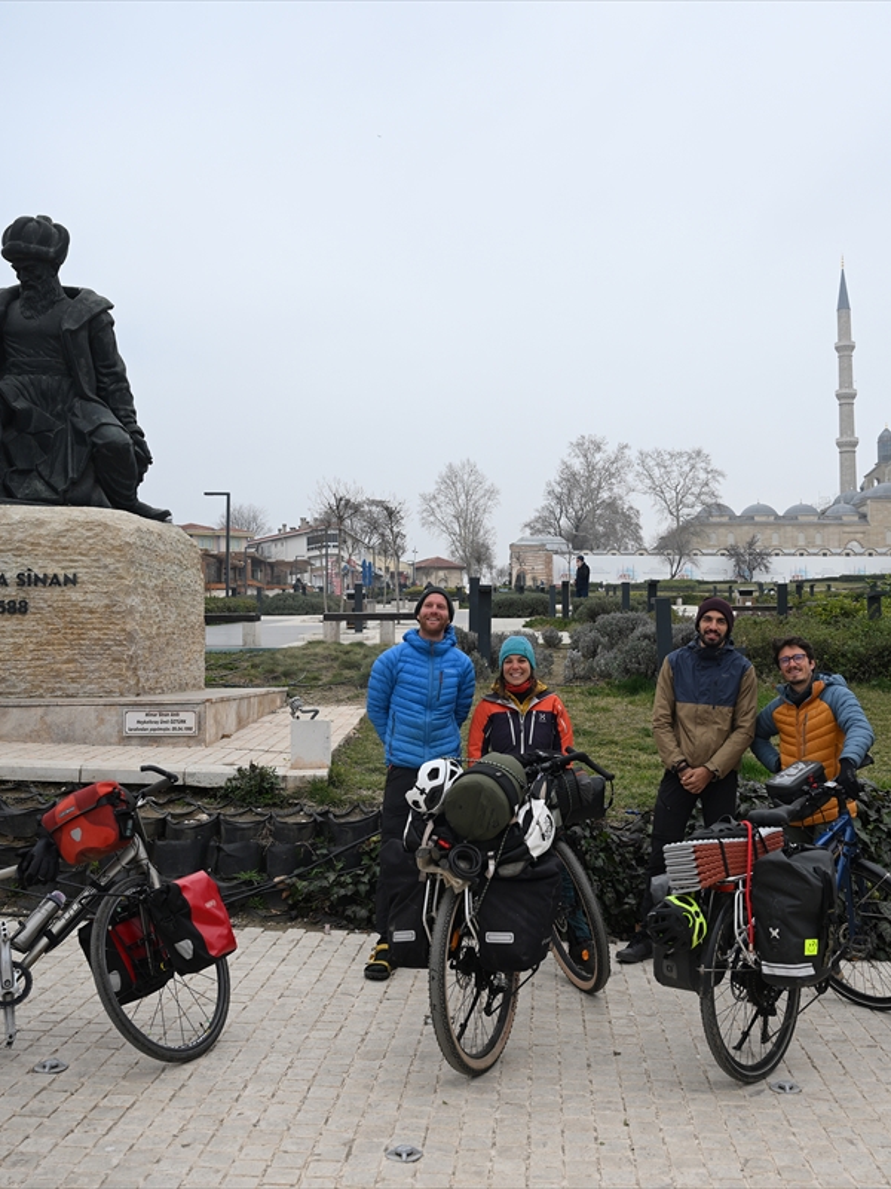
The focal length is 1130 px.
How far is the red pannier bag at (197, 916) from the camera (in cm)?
369.1
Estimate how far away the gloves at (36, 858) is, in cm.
368.0
